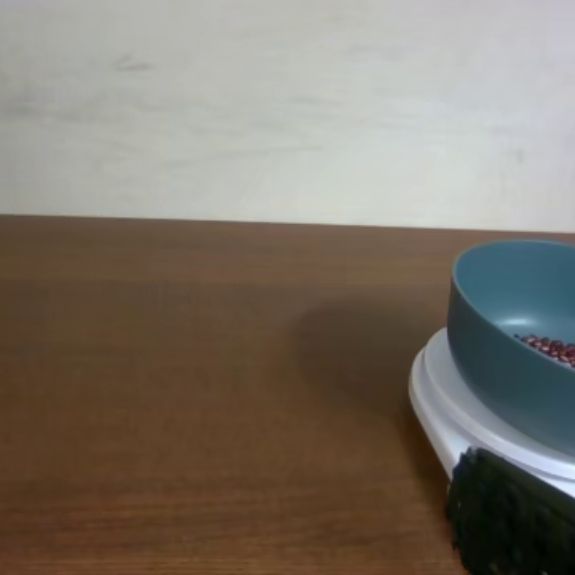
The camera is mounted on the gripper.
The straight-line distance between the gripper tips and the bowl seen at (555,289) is 14 in.
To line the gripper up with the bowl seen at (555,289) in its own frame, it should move 9 in right and 4 in down.
